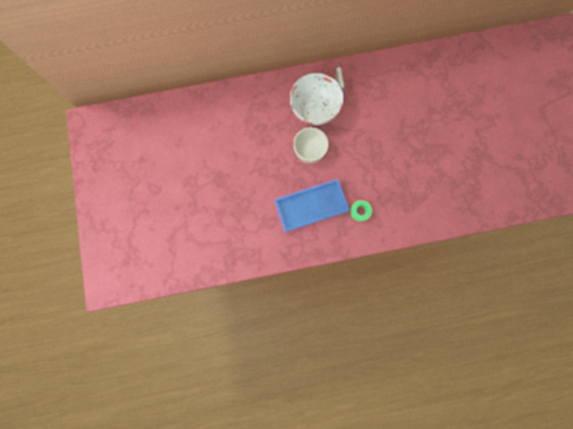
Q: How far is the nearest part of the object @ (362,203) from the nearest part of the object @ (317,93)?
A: 24.8 cm.
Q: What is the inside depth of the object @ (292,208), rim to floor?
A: 1.1 cm.
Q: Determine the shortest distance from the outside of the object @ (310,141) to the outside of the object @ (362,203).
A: 16.4 cm.
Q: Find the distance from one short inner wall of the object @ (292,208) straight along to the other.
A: 17.9 cm.
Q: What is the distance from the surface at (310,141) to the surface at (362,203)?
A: 24.5 cm.
